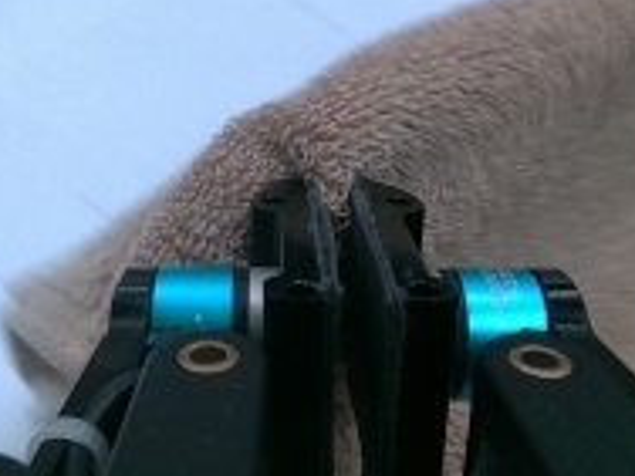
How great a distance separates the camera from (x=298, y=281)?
0.083 metres

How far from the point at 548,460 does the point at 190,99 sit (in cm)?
26.3

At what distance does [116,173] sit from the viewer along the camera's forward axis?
0.275m

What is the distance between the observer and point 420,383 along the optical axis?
0.268ft

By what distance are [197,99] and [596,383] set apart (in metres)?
0.255

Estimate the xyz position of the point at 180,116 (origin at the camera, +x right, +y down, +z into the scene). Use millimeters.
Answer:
(-56, -50, 296)

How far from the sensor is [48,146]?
27.9 centimetres

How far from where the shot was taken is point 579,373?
7.2 cm

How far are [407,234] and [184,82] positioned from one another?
23.6 cm

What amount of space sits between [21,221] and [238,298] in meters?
0.200

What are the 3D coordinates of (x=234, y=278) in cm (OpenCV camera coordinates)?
(-1.0, 0.5, 8.5)

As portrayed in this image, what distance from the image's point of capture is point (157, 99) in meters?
0.300

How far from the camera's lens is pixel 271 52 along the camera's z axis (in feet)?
1.067

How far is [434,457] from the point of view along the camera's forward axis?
84 millimetres

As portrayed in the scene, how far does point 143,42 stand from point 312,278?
26.5 centimetres

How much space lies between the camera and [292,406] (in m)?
0.083

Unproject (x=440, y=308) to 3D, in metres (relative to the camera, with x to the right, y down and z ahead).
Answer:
(0.013, 0.007, 0.080)
